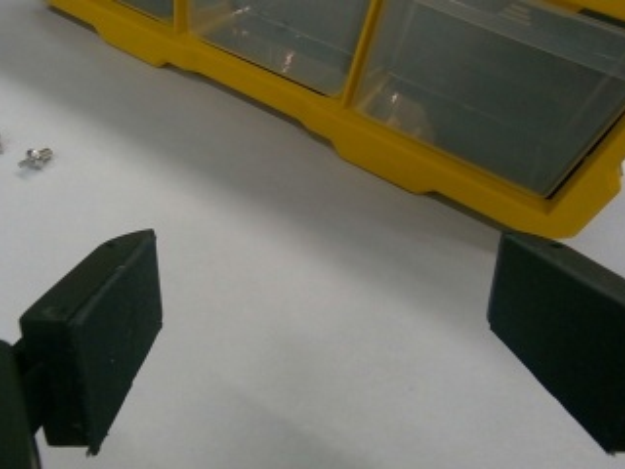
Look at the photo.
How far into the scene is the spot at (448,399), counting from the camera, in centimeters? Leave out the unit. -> 16.7
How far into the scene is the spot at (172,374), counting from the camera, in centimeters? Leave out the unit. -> 14.9
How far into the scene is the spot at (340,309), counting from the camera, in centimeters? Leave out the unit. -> 18.3
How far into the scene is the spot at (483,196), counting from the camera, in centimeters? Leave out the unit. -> 22.6
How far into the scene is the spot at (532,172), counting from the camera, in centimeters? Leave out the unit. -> 21.6
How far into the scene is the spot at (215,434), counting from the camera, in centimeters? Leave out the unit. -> 13.9
